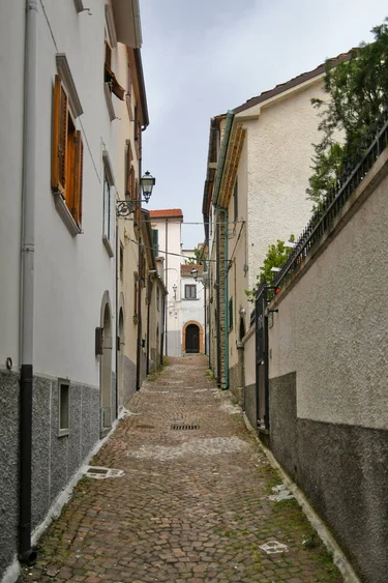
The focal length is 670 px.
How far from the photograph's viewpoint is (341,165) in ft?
21.7

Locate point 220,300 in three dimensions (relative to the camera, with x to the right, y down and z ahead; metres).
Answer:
(0.92, 0.32, 23.02)

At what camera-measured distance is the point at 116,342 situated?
13.3 meters

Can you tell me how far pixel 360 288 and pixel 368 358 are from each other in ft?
1.72

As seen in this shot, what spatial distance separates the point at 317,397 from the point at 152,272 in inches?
851

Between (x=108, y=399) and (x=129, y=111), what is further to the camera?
(x=129, y=111)

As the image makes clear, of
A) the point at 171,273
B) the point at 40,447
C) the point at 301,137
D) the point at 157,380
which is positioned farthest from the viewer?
the point at 171,273

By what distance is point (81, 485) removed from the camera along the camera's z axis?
26.8 feet

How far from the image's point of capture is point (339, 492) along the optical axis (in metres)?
5.38

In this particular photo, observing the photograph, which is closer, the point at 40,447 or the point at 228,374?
the point at 40,447

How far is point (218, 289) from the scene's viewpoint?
23045mm

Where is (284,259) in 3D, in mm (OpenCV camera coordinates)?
(1696, -605, 12634)

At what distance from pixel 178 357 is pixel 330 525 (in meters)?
35.5

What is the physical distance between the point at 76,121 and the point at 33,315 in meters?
3.46

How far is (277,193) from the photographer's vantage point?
613 inches

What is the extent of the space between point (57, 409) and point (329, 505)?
2910 mm

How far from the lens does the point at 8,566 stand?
4944 millimetres

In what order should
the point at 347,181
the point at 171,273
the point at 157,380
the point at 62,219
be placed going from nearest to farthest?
the point at 347,181, the point at 62,219, the point at 157,380, the point at 171,273

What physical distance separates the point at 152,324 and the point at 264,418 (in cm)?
1954

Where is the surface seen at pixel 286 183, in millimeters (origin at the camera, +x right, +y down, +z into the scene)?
(2154, -2517, 15669)

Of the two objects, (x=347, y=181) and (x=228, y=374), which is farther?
(x=228, y=374)

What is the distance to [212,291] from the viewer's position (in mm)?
29249

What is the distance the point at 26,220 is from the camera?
559 cm
